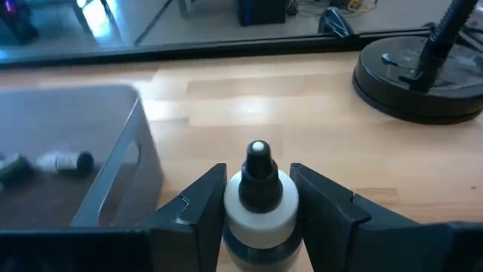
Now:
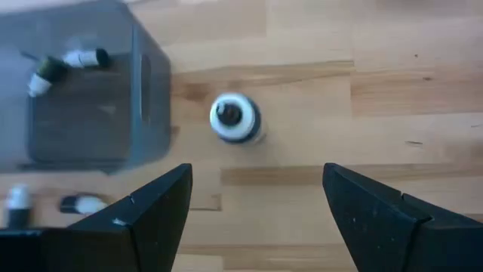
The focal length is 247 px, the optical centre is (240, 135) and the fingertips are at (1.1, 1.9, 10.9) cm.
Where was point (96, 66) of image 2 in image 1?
[72, 170]
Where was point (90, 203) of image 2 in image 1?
out of view
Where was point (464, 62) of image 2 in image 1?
out of view
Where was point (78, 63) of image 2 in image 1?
[52, 167]
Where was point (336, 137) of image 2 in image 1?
out of view
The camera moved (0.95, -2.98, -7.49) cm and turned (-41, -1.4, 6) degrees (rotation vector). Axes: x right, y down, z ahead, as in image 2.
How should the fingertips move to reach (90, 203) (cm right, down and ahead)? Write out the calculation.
In image 1: out of view, so can't triangulate
Estimated depth ≈ 25.7 cm
Right of the camera ≈ -15.8 cm
Down from the camera ≈ 7.2 cm
From the fingertips = (right, down, depth) − fingertips = (-15.8, 7.2, 25.7) − (1.1, 1.9, 10.9) = (-16.9, 5.3, 14.8) cm
Between the fingers? no
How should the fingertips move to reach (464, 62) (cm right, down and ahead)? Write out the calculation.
In image 1: out of view, so can't triangulate
Estimated depth ≈ 22.0 cm
Right of the camera ≈ 20.2 cm
Down from the camera ≈ -6.6 cm
From the fingertips = (right, down, depth) − fingertips = (20.2, -6.6, 22.0) − (1.1, 1.9, 10.9) = (19.1, -8.5, 11.1) cm
Between the fingers? no
